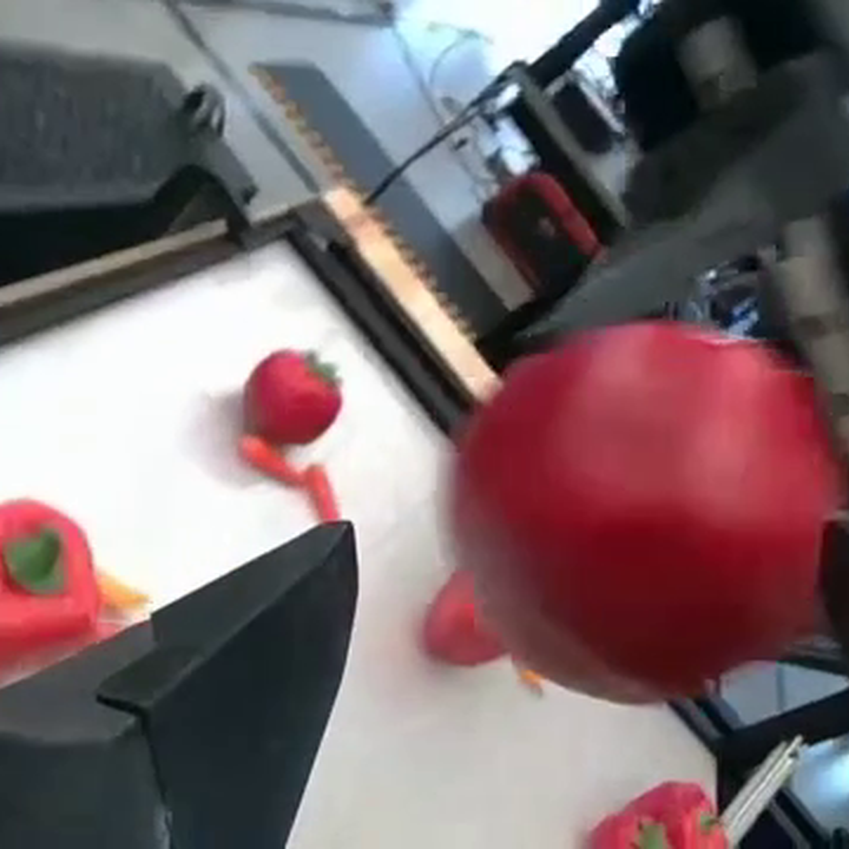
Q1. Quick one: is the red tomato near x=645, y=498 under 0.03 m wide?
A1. No

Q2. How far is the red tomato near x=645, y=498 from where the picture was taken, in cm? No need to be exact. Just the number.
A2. 11

